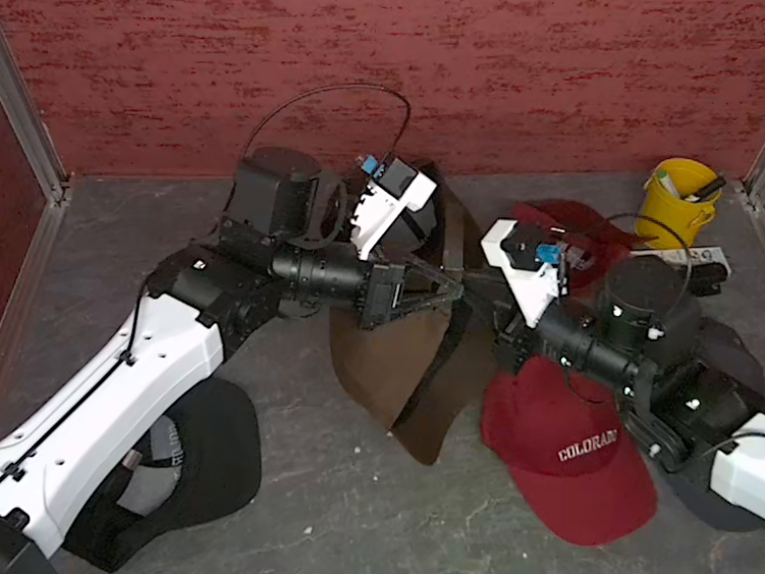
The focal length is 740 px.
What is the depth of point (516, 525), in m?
0.880
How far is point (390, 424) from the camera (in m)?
0.728
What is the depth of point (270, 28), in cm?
103.9
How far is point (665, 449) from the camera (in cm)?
55.7
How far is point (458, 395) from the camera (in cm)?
87.0
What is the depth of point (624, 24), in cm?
103.5
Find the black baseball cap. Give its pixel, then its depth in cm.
(199, 460), 90.1 cm
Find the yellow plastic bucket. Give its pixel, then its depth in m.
(679, 195), 1.108 m
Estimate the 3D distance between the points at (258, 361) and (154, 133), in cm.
42.9
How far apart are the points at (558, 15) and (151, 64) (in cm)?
58.9
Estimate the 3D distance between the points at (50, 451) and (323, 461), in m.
0.513
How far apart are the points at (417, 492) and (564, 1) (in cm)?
67.6
